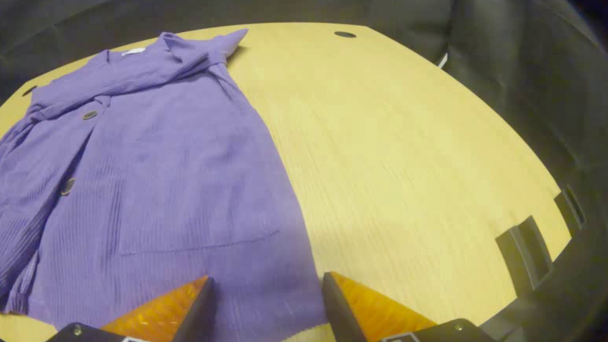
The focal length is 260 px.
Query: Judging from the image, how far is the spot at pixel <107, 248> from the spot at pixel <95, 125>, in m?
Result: Best guess: 0.183 m.
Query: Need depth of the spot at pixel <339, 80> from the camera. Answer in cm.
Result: Looks like 32.4 cm.
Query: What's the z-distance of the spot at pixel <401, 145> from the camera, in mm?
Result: That's 237 mm.
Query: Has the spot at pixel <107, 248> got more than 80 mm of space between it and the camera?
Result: yes
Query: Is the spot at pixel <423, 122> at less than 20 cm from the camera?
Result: no
